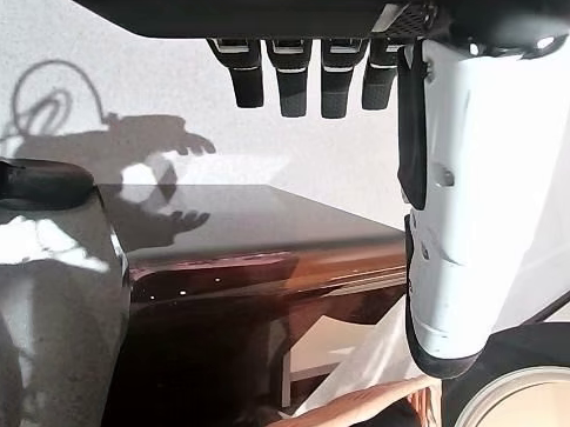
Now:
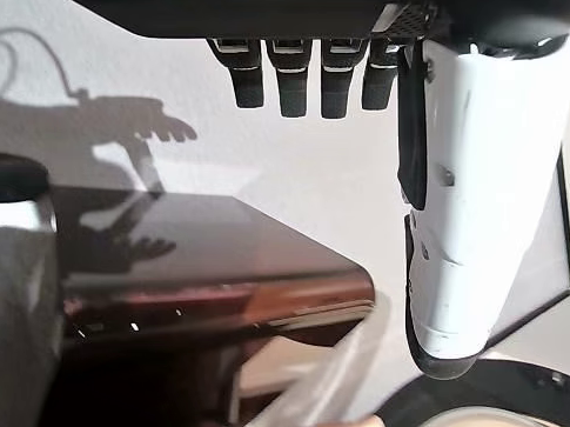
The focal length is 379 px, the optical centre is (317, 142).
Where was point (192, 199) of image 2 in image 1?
[227, 189]
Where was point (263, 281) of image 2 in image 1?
[304, 249]
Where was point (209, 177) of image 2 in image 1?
[242, 168]
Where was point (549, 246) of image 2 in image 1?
out of view
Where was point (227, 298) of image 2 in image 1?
[271, 264]
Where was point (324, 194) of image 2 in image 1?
[355, 177]
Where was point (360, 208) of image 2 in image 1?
[392, 189]
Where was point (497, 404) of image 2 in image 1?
[551, 365]
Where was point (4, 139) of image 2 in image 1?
[49, 146]
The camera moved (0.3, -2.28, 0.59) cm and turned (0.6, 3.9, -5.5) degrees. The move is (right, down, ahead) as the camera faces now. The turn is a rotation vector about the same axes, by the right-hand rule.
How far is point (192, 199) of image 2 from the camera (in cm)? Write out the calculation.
In image 1: (227, 189)
Lens distortion: small
Corrected for the turn = (227, 189) rotated by (-0.6, -3.9, 5.5) degrees = (195, 184)
Shift in y = 184 - 199 = -15 px
Pixels from centre = 184 - 142 = 42 px
Depth = (focal length * move down - pixels from centre * move ahead) / shift = (379 * (-2.28) - 42 * 0.59) / (-15) = (-864.12 - 24.78) / (-15) = -888.9 / (-15) = 59.3 cm
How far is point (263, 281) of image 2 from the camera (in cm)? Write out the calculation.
In image 1: (304, 249)
Lens distortion: small
Corrected for the turn = (304, 249) rotated by (-0.6, -3.9, 5.5) degrees = (268, 251)
Shift in y = 251 - 281 = -30 px
Pixels from centre = 251 - 142 = 109 px
Depth = (focal length * move down - pixels from centre * move ahead) / shift = (379 * (-2.28) - 109 * 0.59) / (-30) = (-864.12 - 64.31) / (-30) = -928.43 / (-30) = 30.9 cm
